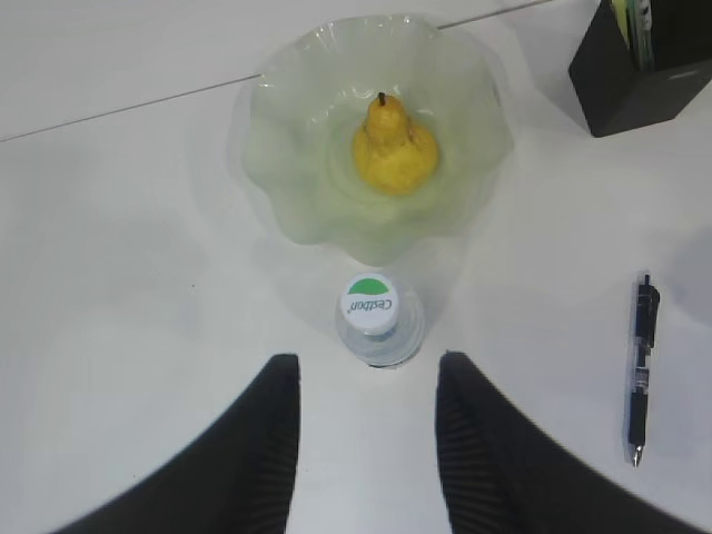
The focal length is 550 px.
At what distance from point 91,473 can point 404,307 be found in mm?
328

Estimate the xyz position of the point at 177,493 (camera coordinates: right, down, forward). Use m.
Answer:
(-0.022, 0.031, 0.069)

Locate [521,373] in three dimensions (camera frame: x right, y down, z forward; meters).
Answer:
(0.132, 0.100, 0.442)

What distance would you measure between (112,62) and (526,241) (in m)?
0.440

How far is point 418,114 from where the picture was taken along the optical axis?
50.2 cm

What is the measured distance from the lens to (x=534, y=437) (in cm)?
8.5

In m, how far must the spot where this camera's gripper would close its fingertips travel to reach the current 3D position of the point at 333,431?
0.346

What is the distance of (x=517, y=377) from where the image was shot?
17.38 inches

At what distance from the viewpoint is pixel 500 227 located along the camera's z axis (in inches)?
18.65

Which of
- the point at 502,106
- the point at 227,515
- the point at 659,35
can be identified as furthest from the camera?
the point at 502,106

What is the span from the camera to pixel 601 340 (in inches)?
17.40

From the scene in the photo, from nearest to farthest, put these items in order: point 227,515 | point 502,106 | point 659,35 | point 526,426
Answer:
point 227,515, point 526,426, point 659,35, point 502,106

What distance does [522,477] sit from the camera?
0.240 ft

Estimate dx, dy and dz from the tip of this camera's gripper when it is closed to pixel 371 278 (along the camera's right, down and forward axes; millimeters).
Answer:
(6, -16, 173)

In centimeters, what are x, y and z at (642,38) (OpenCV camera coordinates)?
(21.9, -16.2, 42.4)

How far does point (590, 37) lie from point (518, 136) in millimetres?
95

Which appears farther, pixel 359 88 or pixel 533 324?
pixel 359 88

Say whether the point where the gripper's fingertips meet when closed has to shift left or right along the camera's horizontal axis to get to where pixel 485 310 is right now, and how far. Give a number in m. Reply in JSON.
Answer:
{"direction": "right", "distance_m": 0.105}

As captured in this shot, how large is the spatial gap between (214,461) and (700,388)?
1.499 ft

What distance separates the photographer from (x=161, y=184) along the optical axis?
0.517 meters

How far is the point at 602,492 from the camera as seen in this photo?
70mm

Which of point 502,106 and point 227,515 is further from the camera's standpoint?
point 502,106

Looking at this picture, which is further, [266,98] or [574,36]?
[574,36]

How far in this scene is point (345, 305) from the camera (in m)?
0.291

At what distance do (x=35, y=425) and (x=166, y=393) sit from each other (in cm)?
11.8

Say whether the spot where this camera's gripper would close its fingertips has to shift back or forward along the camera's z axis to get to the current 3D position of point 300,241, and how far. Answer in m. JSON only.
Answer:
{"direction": "forward", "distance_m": 0.317}

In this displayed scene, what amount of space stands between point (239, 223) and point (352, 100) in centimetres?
15.4
